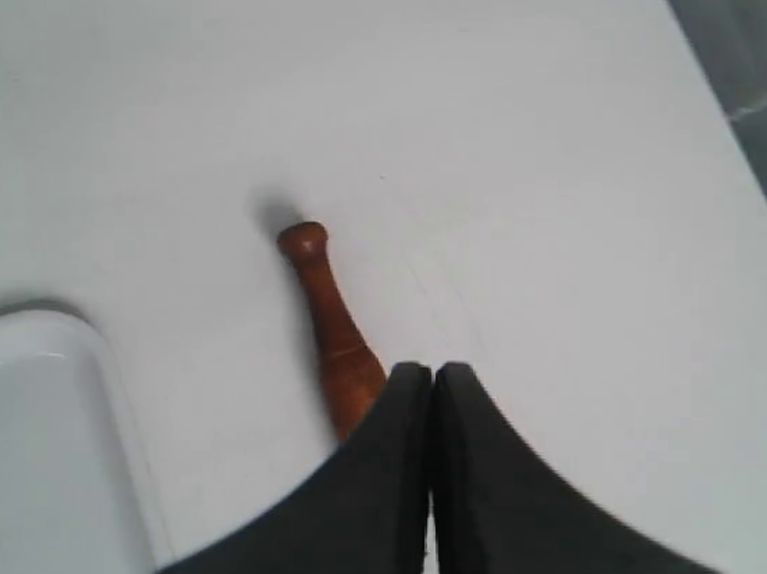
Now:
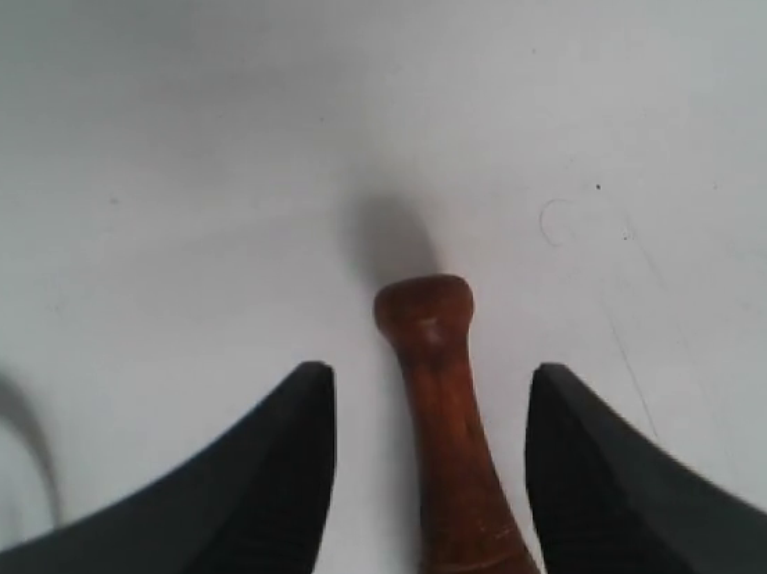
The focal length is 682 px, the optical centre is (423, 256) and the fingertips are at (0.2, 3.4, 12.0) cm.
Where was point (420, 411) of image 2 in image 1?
[308, 288]
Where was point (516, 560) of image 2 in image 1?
[363, 349]
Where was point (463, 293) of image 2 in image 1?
[321, 229]
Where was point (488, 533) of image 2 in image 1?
[348, 337]
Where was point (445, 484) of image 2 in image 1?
[325, 318]
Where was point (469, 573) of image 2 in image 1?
[343, 355]
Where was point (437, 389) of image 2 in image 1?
[316, 277]
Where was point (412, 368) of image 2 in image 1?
[301, 269]
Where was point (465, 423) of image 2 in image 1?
[331, 290]
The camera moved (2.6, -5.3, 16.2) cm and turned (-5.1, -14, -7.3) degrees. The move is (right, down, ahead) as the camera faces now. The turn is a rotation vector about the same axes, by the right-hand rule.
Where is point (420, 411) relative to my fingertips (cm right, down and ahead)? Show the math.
In image 1: (308, 288)
Lens distortion: small
Corrected for the turn = (308, 288) rotated by (5.1, 14, 7.3) degrees = (476, 223)
Shift in y = 223 - 411 = -188 px
Pixels from centre = 223 - 256 = -33 px
Depth = (focal length × move down - pixels from centre × move ahead) / shift = (682 × (-5.3) - (-33) × 16.2) / (-188) = (-3614.6 - (-534.6)) / (-188) = -3080 / (-188) = 16.4 cm
Right of the camera = (x - centre x) × depth / focal length = (420 - 423) × 16.4 / 682 = -0.1 cm
Down from the camera = (y - centre y) × depth / focal length = (411 - 256) × 16.4 / 682 = 3.7 cm
Offset = (right, down, depth) - fingertips = (-0.1, 3.7, 16.4) - (0.2, 3.4, 12.0) = (-0.3, 0.3, 4.4) cm
Between the fingers? no
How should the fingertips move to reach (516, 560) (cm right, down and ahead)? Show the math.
In image 1: (363, 349)
Lens distortion: small
Corrected for the turn = (363, 349) rotated by (5.1, 14, 7.3) degrees = (523, 290)
Shift in y = 290 - 560 = -270 px
Pixels from centre = 290 - 256 = 34 px
Depth = (focal length × move down - pixels from centre × move ahead) / shift = (682 × (-5.3) - 34 × 16.2) / (-270) = (-3614.6 - 550.8) / (-270) = -4165.4 / (-270) = 15.4 cm
Right of the camera = (x - centre x) × depth / focal length = (516 - 423) × 15.4 / 682 = 2.1 cm
Down from the camera = (y - centre y) × depth / focal length = (560 - 256) × 15.4 / 682 = 6.9 cm
Offset = (right, down, depth) - fingertips = (2.1, 6.9, 15.4) - (0.2, 3.4, 12.0) = (1.9, 3.5, 3.4) cm
Between the fingers? no
